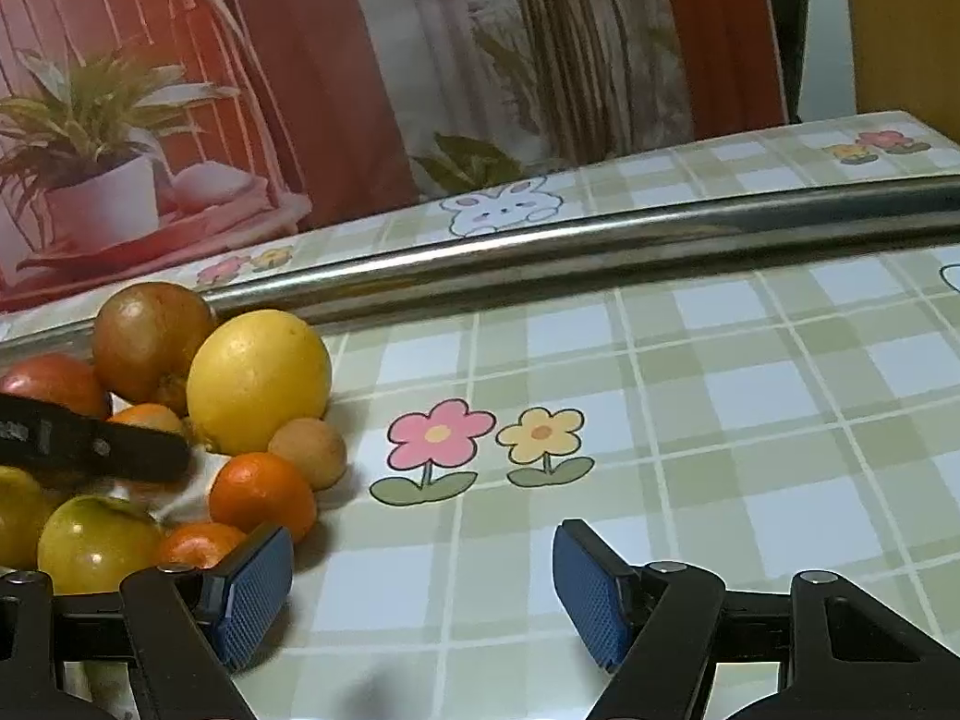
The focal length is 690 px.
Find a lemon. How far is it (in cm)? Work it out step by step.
Location: (261, 371)
Edges: (190, 419), (320, 341)
Apparent size = √((320 − 190)² + (419 − 341)²) = 152 px
Real size ≈ 5.8 cm
Distance from the camera = focal length × real size ÷ apparent size = 690 × 5.8 ÷ 152 = 26.3 cm
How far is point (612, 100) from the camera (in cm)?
60.2
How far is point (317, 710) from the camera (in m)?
0.17
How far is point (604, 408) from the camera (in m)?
0.24
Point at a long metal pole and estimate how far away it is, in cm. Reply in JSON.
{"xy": [755, 228], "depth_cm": 27.8}
